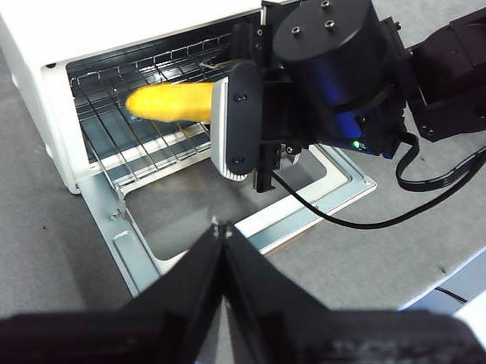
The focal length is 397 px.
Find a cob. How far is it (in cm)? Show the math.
Pixel: (170, 103)
Edges: (170, 83), (170, 121)
Size in the image = 121 − 83 = 38 px
True size ≈ 3.6 cm
Distance = focal length × true size / size in the image = 397 × 3.6 / 38 = 37.6 cm
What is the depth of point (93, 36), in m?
0.309
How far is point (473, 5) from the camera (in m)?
0.827
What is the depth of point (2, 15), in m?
0.316
